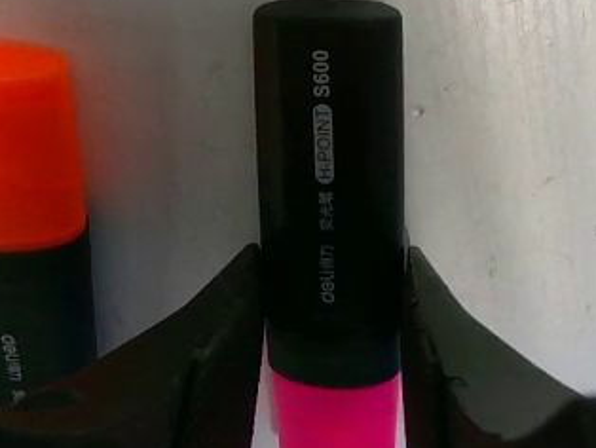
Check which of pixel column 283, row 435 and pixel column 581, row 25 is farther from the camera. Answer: Pixel column 283, row 435
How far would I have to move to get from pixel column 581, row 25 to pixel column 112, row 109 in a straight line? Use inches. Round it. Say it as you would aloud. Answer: Three inches
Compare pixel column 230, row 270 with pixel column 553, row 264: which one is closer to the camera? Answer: Pixel column 230, row 270
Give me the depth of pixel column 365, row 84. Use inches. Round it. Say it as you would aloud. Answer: Five inches
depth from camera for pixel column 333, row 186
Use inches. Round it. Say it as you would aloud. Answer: Five inches
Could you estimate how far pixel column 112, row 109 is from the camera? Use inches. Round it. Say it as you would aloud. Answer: Five inches
